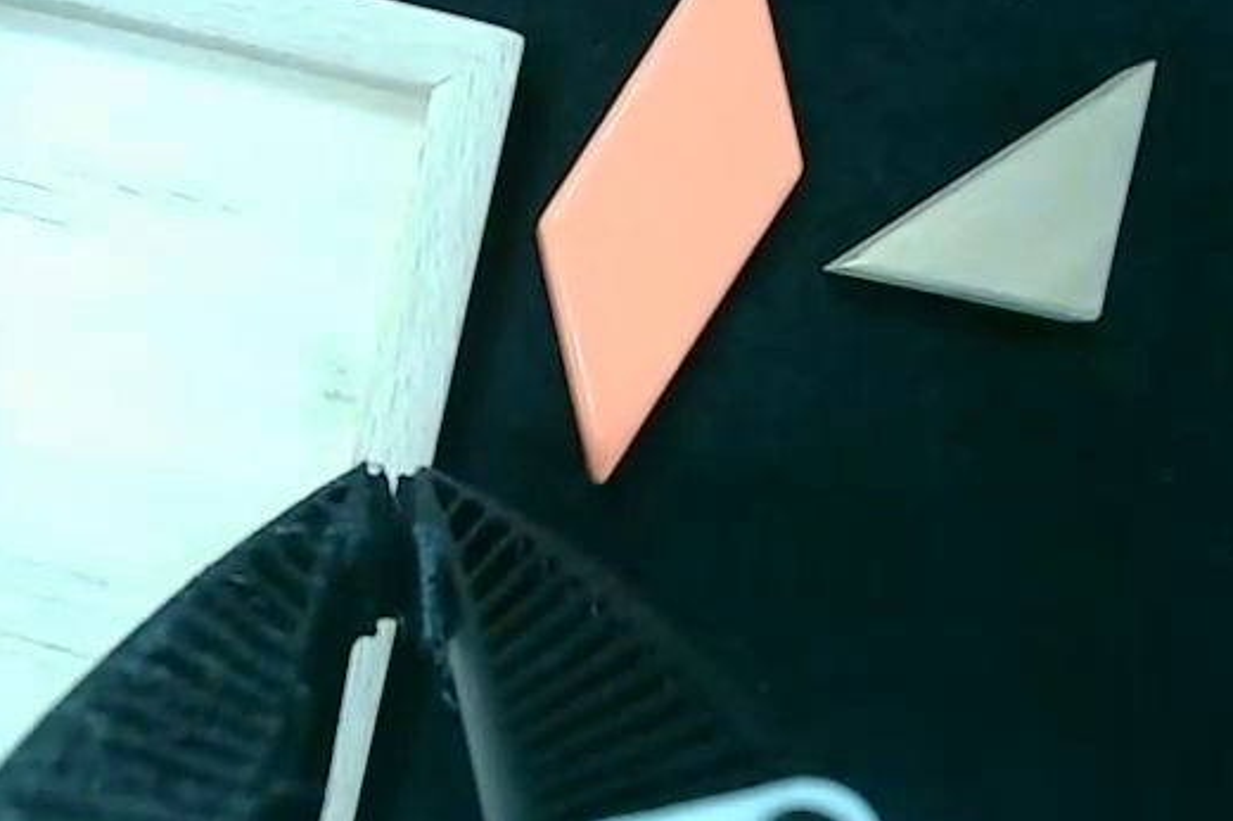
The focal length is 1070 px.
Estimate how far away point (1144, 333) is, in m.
0.148
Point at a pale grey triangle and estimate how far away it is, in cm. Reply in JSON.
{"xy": [1011, 219], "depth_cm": 14.0}
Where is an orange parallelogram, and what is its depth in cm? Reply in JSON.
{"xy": [674, 195], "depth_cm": 13.6}
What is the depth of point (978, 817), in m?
0.149
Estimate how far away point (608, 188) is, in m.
0.135
